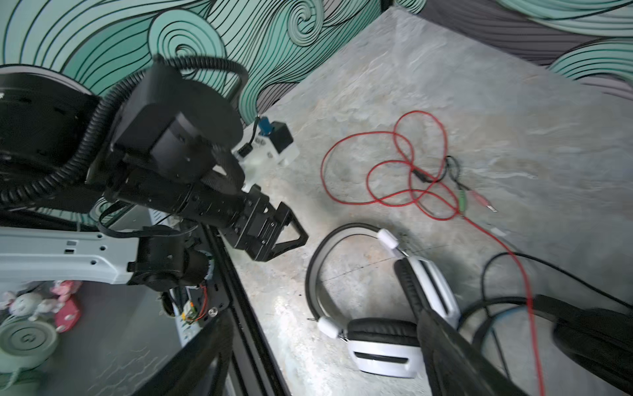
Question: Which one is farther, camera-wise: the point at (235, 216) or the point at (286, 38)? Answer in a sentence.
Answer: The point at (286, 38) is farther.

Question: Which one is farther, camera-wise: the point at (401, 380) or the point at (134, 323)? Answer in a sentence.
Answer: The point at (134, 323) is farther.

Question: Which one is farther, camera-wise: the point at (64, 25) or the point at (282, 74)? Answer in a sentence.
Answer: The point at (282, 74) is farther.

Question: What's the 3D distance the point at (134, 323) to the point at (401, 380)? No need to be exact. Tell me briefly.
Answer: Straight line: 527 millimeters.

